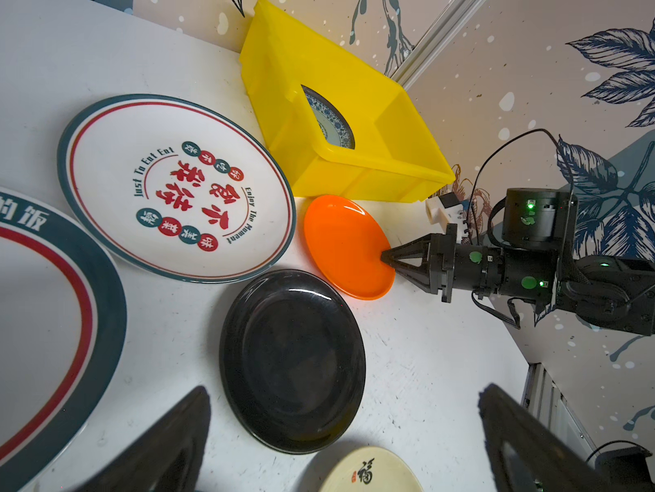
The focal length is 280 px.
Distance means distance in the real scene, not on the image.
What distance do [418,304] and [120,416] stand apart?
1.210 ft

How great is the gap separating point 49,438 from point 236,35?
504mm

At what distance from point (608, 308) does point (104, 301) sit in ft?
1.399

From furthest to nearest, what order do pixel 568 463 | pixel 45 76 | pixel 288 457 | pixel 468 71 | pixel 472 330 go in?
1. pixel 468 71
2. pixel 472 330
3. pixel 45 76
4. pixel 288 457
5. pixel 568 463

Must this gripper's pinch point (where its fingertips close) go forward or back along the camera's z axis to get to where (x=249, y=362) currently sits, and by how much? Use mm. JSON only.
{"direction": "forward", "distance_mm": 142}

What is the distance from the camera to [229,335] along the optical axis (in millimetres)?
226

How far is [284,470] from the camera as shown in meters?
0.224

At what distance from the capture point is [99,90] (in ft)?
0.915

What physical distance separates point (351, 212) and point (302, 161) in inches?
4.74

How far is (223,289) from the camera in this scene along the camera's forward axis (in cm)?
26.1

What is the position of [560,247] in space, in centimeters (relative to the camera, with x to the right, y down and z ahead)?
(25.1, 0.1, 28.2)

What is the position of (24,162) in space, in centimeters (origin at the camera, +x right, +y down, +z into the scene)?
(-22.3, -5.7, 21.7)

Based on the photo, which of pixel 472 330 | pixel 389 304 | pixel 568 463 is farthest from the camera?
pixel 472 330

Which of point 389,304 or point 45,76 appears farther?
point 389,304

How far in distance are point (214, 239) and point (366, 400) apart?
0.220 meters

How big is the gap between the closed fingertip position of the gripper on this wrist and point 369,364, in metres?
0.244

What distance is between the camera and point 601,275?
0.266 meters

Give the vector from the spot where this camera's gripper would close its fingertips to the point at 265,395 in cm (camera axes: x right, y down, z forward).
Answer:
(-5.6, 6.6, 13.9)

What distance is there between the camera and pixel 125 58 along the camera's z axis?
12.41 inches

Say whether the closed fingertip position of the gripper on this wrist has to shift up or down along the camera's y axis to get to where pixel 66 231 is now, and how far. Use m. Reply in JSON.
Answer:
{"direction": "up", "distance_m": 0.058}

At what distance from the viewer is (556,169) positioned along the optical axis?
1.718ft

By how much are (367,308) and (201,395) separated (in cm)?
28.5

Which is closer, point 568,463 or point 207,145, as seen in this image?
point 568,463

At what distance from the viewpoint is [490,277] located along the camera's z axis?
1.071 feet

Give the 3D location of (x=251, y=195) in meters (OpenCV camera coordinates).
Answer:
(-0.086, -0.055, 0.325)

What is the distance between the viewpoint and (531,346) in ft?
2.031
